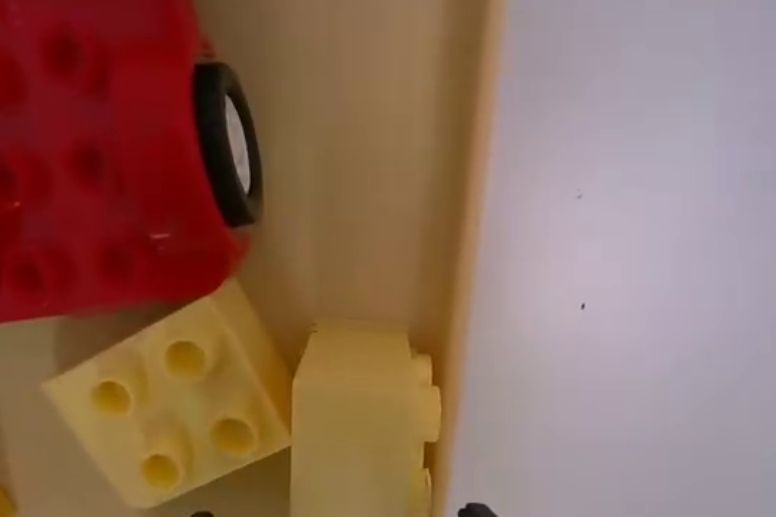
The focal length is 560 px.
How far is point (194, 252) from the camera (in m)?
0.090
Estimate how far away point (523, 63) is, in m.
0.102
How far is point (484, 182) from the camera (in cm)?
10.9
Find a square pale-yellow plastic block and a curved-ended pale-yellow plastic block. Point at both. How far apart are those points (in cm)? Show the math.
Square pale-yellow plastic block: at (206, 391), depth ≈ 10.4 cm
Curved-ended pale-yellow plastic block: at (351, 453), depth ≈ 9.2 cm
Gap across the image ≈ 2.8 cm
Depth gap = 10.4 − 9.2 = 1.2 cm
Straight-line distance = √(gap across the image² + depth gap²) = √(2.8² + 1.2²) = 3.0 cm
